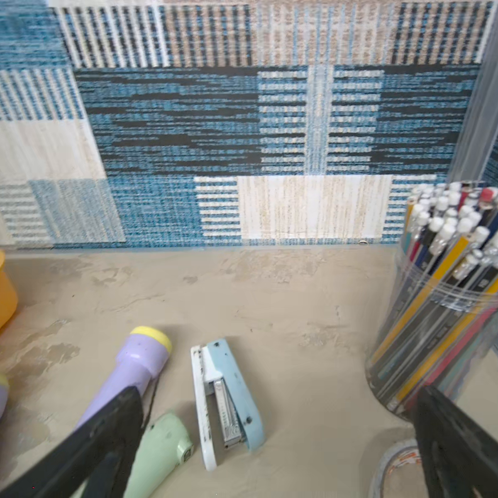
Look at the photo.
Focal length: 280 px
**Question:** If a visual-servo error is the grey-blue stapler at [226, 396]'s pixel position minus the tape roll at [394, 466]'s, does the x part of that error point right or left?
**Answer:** left

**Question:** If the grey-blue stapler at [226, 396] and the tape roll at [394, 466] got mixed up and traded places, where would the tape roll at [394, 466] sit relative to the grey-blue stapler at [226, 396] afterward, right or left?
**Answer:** left

